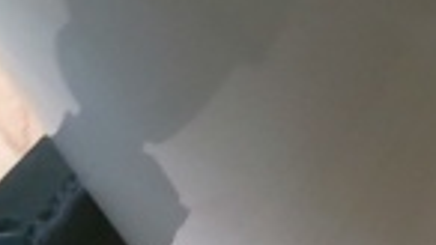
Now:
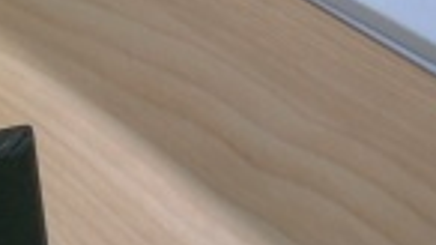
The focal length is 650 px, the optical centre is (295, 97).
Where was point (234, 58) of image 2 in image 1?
out of view
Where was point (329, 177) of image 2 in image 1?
out of view
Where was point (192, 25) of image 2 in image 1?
out of view
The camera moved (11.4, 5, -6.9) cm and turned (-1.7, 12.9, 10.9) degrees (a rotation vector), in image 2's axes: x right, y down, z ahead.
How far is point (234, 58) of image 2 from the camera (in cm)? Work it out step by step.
Same point in image 1: out of view, so can't triangulate
Depth ≈ 24.7 cm
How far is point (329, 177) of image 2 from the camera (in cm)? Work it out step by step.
Same point in image 1: out of view, so can't triangulate
Depth ≈ 21.6 cm
